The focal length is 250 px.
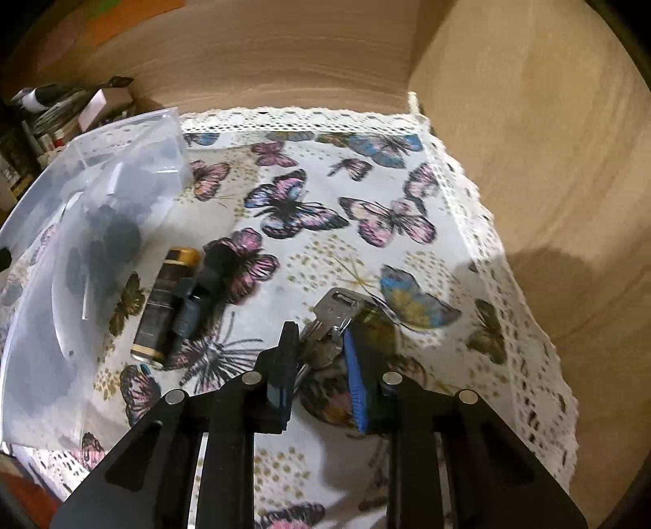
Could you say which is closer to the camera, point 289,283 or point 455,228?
point 289,283

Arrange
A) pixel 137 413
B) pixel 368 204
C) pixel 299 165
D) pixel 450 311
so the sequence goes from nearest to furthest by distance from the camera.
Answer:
pixel 137 413 < pixel 450 311 < pixel 368 204 < pixel 299 165

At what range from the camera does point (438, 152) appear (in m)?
0.19

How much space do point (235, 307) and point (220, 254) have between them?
1.42 inches

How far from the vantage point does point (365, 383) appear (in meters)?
0.07

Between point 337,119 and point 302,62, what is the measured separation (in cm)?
11.6

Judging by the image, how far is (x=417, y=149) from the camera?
0.23m

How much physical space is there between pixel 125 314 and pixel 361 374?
0.15 m

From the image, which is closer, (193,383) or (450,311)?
(193,383)

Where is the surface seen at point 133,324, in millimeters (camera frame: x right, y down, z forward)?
(-118, 34, 125)

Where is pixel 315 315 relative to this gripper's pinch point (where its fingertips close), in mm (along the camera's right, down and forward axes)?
(-3, -12, 9)

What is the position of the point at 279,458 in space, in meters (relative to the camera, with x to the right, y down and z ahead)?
(-0.018, 0.088, 0.093)

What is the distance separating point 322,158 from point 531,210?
0.19 m

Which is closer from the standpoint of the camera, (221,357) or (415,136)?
(221,357)

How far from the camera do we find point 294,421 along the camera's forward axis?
105mm

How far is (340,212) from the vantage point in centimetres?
18.9

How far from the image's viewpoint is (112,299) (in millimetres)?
133

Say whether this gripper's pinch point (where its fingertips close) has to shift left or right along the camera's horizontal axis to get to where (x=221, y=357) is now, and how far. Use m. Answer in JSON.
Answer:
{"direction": "left", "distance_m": 0.052}

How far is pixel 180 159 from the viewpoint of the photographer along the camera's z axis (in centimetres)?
18.1

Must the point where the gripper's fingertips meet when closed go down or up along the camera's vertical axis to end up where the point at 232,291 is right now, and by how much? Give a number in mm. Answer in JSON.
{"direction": "up", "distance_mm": 24}

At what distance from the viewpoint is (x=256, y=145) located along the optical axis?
9.34 inches

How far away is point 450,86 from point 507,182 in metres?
0.12

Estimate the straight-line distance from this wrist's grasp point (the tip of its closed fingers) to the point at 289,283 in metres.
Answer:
0.04

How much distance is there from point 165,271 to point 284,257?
7.9 centimetres

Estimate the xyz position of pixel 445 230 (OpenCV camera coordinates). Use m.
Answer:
(0.101, -0.032, 0.182)

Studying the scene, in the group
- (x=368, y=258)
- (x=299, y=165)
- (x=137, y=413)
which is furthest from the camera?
(x=299, y=165)

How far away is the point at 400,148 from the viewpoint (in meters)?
0.24
